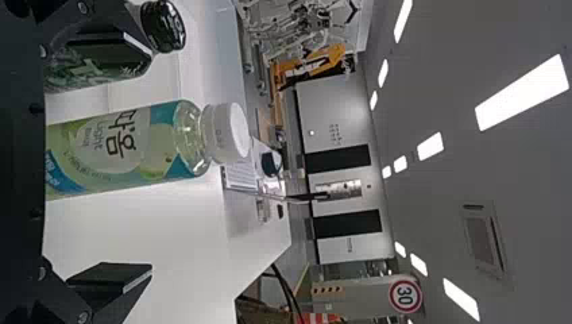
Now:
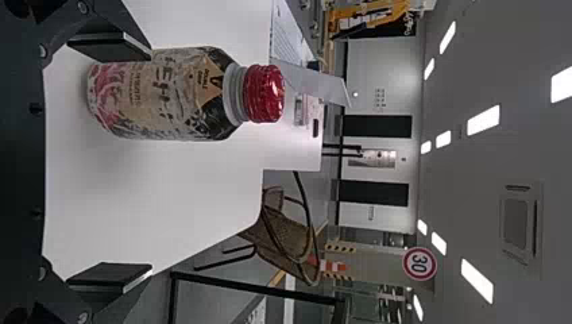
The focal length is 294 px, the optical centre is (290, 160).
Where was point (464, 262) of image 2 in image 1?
[446, 282]
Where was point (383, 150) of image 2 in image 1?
[348, 181]
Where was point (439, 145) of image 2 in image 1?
[397, 169]
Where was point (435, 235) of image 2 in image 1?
[413, 256]
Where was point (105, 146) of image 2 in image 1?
out of view
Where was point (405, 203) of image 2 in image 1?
[379, 228]
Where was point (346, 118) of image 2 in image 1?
[307, 156]
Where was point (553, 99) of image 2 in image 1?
[481, 126]
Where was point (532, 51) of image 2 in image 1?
[454, 86]
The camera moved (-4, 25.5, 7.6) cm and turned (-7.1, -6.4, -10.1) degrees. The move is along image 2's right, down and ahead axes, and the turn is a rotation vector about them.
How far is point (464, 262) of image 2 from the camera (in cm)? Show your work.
Match in image 1: (446, 282)
Lens distortion: small
With the camera's turn undone = (446, 282) rotated by (7.1, 6.4, 10.1) degrees = (460, 276)
Disparity in y = 276 - 262 = 14 px
Pixels from centre = 276 - 160 = 116 px
Depth = (focal length · move down - pixels from centre · move ahead) / disparity = (294 · 25.5 - 116 · 7.6) / 14 = (7497 - 881.6) / 14 = 6615.4 / 14 = 472.5 cm
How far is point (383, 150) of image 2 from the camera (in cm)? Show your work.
Match in image 1: (348, 181)
Lens distortion: small
With the camera's turn undone = (348, 181) rotated by (7.1, 6.4, 10.1) degrees = (381, 158)
Disparity in y = 158 - 150 = 8 px, too small to triangulate
Depth by eye ≈ 854.8 cm
